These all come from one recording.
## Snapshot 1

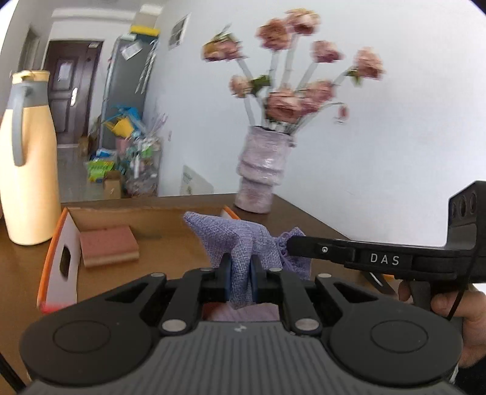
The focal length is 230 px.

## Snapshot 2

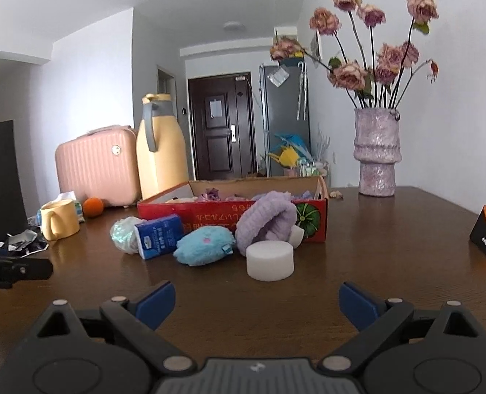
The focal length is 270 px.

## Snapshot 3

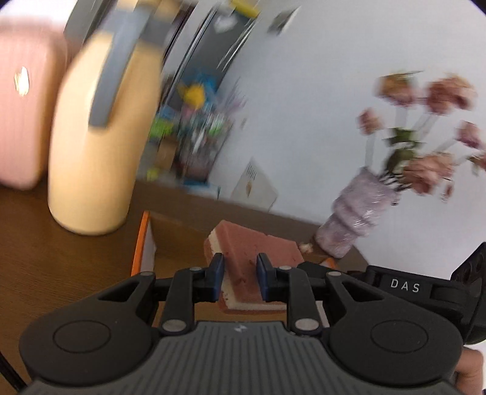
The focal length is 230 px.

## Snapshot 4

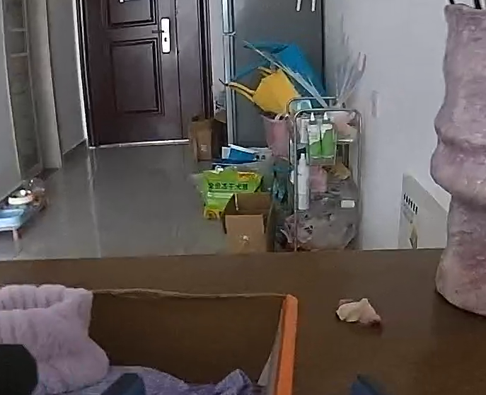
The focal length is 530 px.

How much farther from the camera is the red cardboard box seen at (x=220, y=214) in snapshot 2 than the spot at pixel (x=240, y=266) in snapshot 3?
27.9 centimetres
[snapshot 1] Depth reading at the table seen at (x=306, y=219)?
69.2 centimetres
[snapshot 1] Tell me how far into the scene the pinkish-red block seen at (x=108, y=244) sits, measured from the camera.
31.7 centimetres
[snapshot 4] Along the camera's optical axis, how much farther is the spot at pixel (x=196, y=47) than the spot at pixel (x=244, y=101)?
152.5 centimetres
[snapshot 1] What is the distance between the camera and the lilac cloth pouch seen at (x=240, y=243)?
13.8 centimetres
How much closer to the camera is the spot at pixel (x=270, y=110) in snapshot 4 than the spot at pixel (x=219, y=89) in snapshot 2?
210.9 centimetres
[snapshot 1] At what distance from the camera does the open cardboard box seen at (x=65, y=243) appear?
26.3 centimetres
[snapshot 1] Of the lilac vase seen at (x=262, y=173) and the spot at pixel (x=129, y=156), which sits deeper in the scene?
The spot at pixel (x=129, y=156)
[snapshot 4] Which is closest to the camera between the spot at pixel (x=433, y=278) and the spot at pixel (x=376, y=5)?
The spot at pixel (x=433, y=278)
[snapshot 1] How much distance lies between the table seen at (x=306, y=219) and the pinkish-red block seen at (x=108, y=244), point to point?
56.2 centimetres
